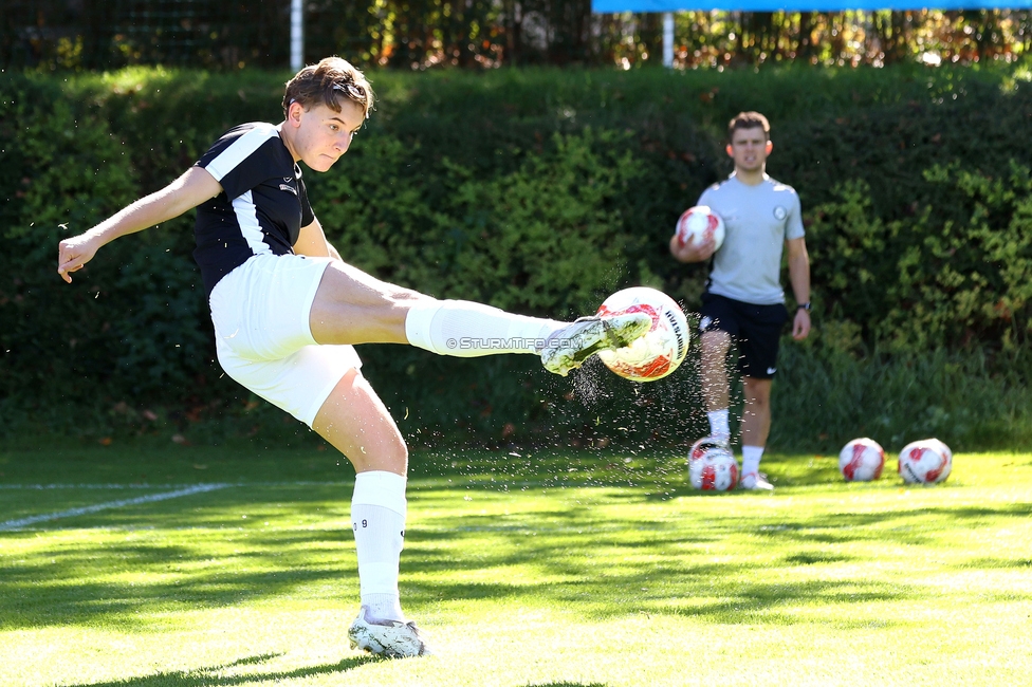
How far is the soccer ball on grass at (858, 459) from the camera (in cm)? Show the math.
Edges: (838, 459), (884, 459)
Actual size ~ 28.9 cm
Apparent size = 884 - 838 = 46 px
Focal length ~ 2540 px
Depth = focal length * actual size / apparent size = 2540 * 28.9 / 46 = 1595.8 cm
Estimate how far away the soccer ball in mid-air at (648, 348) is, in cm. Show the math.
Edges: (643, 286), (643, 381)
Actual size ~ 30.6 cm
Apparent size = 381 - 286 = 95 px
Depth = focal length * actual size / apparent size = 2540 * 30.6 / 95 = 818.1 cm
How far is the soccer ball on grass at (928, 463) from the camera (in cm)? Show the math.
Edges: (898, 461), (951, 460)
Actual size ~ 32.5 cm
Apparent size = sqrt((951 - 898)**2 + (461 - 460)**2) = 53 px
Depth = focal length * actual size / apparent size = 2540 * 32.5 / 53 = 1557.5 cm
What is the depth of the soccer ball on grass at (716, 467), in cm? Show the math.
Edges: (712, 437), (712, 490)
Actual size ~ 32.1 cm
Apparent size = 490 - 437 = 53 px
Depth = focal length * actual size / apparent size = 2540 * 32.1 / 53 = 1538.4 cm
